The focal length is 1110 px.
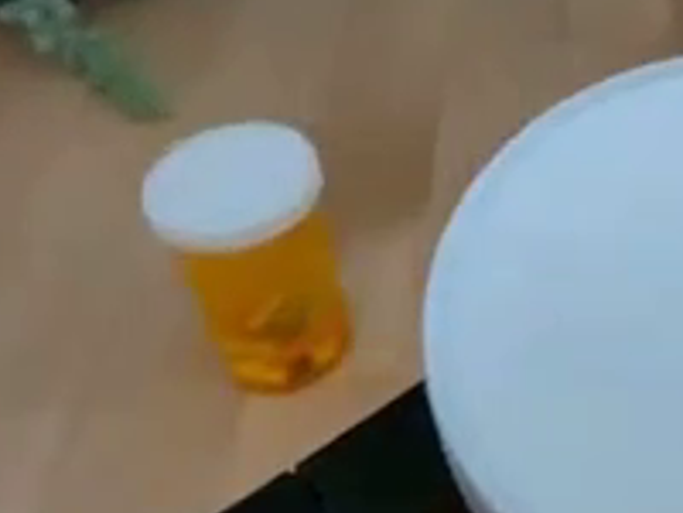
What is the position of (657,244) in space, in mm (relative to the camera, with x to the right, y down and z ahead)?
(24, -1, 82)

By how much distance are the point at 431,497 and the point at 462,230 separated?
0.88 inches

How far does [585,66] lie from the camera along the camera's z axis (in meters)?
0.438

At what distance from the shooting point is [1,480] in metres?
0.339

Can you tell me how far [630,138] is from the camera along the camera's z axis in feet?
0.288

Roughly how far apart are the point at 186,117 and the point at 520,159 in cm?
37.8

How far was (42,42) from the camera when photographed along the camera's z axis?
0.493 metres

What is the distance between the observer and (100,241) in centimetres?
41.0

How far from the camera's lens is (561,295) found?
8.2 cm

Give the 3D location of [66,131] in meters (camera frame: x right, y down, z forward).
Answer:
(-0.101, -0.049, 0.465)

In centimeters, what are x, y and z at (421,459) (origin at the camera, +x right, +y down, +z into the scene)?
(0.6, 1.4, 8.1)

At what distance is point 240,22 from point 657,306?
446 millimetres

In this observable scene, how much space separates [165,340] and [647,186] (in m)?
0.294

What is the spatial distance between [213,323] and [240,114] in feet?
0.467

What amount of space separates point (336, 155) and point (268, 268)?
121mm

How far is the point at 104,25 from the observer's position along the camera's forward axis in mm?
522

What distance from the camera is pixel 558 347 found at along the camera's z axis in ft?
0.261

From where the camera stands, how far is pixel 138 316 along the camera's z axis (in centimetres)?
37.8
